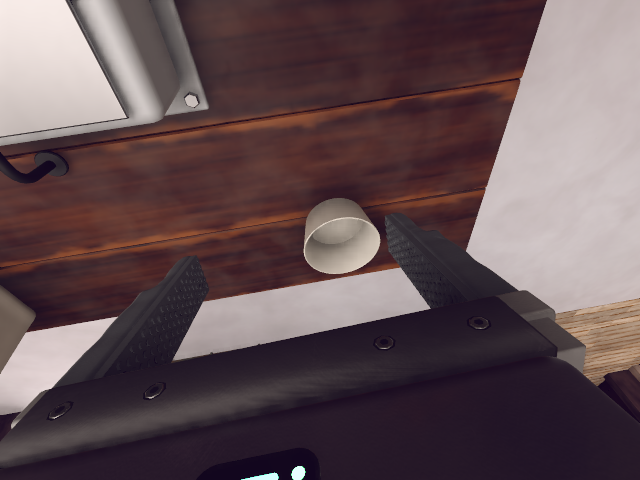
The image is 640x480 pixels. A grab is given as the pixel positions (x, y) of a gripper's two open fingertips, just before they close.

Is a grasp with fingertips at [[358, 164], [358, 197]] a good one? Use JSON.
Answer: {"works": false, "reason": "finger_hits_object"}

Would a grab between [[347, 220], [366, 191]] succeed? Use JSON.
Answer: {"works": true}

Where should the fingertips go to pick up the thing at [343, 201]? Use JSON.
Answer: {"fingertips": [[348, 222], [361, 188]]}

